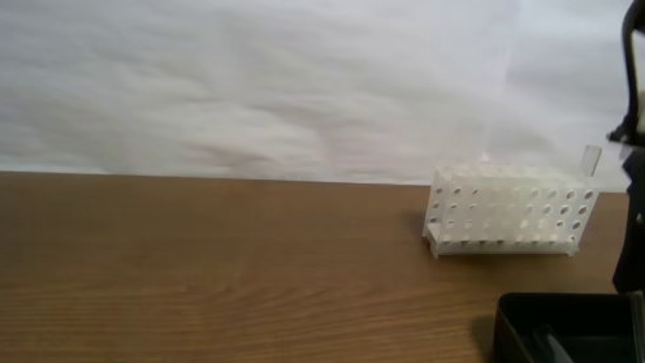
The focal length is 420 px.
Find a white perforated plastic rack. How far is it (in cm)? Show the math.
Pixel: (505, 210)
Opposite edges: (426, 209), (592, 208)
Apparent size = √((592 - 426)² + (209 - 208)²) = 166 px
True size ≈ 18.7 cm
Depth = focal length · true size / apparent size = 420 · 18.7 / 166 = 47.3 cm
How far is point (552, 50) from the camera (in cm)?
56.4
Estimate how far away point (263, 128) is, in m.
0.592
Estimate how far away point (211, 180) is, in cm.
61.3
